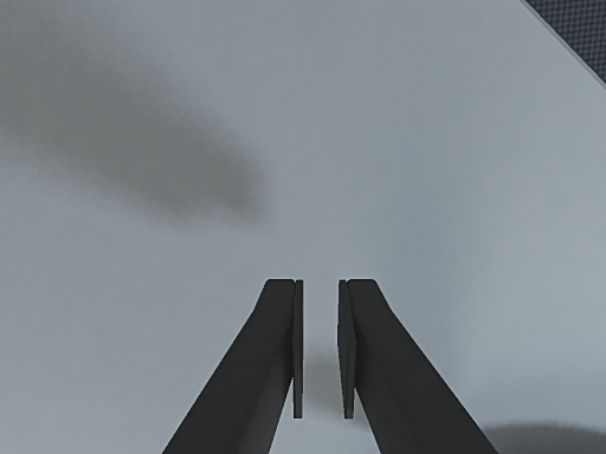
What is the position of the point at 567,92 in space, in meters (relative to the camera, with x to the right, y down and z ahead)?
(0.092, -0.047, 0.155)

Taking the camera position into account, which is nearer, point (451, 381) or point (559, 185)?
point (559, 185)

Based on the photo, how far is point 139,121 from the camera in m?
0.159

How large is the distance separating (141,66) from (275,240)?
3.07 inches

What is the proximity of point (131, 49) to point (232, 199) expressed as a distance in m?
0.061

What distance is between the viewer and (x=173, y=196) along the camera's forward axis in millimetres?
169

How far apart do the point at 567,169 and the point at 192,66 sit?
14.0 centimetres

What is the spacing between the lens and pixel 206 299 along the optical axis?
185mm

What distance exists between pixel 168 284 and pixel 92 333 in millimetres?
42

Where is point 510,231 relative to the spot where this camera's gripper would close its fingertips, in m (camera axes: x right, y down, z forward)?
(0.075, -0.024, 0.037)

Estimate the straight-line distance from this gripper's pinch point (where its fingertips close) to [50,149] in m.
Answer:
0.115

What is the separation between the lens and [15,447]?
0.214m

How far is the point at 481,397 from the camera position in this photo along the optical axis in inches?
7.97

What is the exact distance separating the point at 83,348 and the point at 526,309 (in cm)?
18.9

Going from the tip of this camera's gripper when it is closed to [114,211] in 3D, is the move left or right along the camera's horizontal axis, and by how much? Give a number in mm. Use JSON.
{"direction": "left", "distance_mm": 78}

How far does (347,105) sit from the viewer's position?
157mm

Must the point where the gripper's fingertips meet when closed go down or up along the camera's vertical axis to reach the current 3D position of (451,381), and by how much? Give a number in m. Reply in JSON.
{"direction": "down", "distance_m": 0.043}

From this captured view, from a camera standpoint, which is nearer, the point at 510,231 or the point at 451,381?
the point at 510,231

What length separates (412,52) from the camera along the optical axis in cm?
15.1

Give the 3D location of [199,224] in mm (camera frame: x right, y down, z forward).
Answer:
(-40, -1, 173)

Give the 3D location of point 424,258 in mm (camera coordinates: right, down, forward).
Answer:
(48, 12, 178)

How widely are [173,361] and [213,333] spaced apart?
0.077 feet

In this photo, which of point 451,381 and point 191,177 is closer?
point 191,177

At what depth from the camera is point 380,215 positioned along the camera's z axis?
0.563 feet

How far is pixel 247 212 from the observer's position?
171 millimetres
